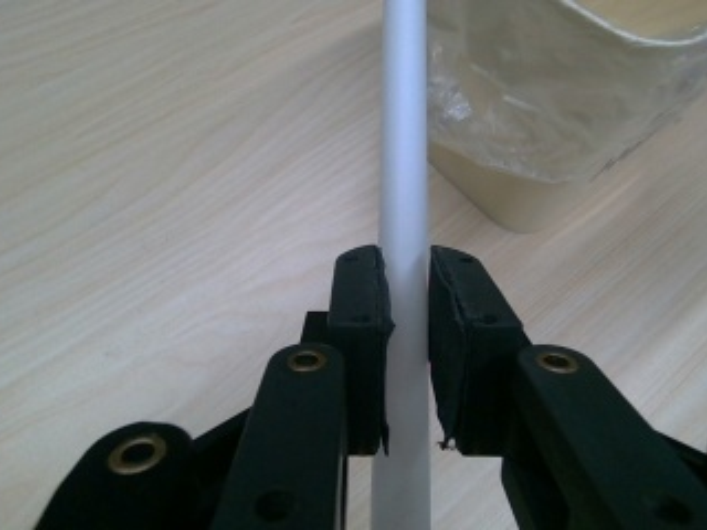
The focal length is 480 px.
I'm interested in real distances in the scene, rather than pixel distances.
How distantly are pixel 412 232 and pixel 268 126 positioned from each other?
0.802 ft

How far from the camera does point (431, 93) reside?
0.226 meters

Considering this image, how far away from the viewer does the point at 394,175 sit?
4.41 inches

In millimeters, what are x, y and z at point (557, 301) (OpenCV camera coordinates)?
(117, 21, 271)

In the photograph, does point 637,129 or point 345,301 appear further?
point 637,129

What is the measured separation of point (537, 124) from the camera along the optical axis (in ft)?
0.669

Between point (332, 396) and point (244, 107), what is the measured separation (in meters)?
0.305

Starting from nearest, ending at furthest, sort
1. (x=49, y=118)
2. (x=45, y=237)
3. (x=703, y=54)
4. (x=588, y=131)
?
(x=703, y=54) → (x=588, y=131) → (x=45, y=237) → (x=49, y=118)

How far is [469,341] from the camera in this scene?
0.078 meters

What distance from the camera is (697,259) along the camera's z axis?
283mm

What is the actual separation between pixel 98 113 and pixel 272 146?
124mm

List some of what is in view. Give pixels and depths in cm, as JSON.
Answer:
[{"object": "rod", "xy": [405, 142], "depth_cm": 11.3}]

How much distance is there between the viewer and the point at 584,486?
2.04 inches

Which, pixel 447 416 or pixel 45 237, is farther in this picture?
pixel 45 237

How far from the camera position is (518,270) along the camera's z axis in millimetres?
279

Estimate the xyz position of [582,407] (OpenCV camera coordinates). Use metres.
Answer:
(0.030, 0.019, 0.062)

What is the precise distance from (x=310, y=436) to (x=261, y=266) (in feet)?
0.746

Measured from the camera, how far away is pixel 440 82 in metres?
0.222
